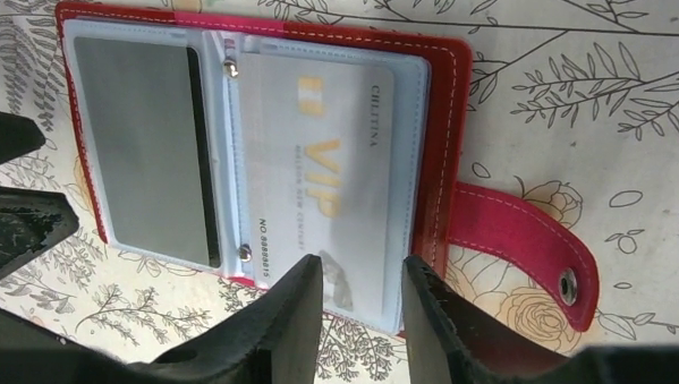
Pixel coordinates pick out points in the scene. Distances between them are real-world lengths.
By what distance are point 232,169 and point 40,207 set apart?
0.060 metres

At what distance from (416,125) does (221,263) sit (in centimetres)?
10.2

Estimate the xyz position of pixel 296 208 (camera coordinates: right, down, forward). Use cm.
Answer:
(-1.4, 0.6, 16.9)

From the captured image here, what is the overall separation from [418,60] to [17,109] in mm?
197

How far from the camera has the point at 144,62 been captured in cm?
17.1

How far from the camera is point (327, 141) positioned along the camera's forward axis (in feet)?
0.501

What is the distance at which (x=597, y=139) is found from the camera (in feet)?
0.415

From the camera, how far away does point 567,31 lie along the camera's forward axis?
0.396 feet

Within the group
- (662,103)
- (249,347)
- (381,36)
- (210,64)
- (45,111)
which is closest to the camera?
(249,347)

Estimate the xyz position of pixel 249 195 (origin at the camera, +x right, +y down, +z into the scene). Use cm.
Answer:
(-3.2, 0.1, 17.7)

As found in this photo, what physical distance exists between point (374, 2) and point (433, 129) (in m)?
0.040

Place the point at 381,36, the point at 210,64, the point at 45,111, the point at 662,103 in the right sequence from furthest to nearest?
the point at 45,111
the point at 210,64
the point at 381,36
the point at 662,103

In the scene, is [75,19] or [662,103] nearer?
[662,103]

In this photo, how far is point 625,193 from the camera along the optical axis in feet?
0.421

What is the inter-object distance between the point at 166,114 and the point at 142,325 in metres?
0.131

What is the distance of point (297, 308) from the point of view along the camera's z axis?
0.100 m

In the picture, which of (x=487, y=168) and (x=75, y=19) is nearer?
(x=487, y=168)

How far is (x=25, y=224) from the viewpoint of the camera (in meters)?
0.155

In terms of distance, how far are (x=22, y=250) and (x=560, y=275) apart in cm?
16.1

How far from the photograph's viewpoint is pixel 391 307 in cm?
16.2

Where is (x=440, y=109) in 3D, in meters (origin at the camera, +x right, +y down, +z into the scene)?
(0.028, -0.023, 0.135)

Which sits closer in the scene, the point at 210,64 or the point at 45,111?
the point at 210,64

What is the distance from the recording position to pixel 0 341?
337 mm
